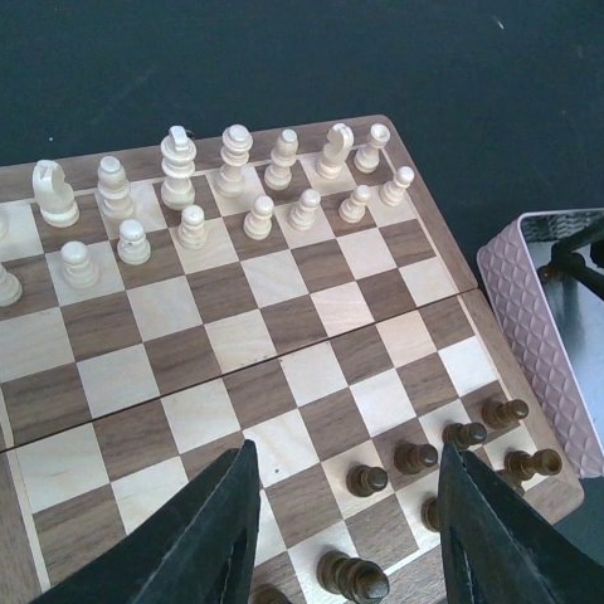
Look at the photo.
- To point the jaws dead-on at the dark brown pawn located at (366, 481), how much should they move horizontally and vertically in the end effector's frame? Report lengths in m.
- Right: 0.007m / down: 0.102m
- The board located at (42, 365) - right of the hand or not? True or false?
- False
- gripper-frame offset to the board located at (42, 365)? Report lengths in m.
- Left: 0.143m / down: 0.050m / forward: 0.116m
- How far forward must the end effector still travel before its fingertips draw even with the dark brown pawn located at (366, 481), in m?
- 0.100m
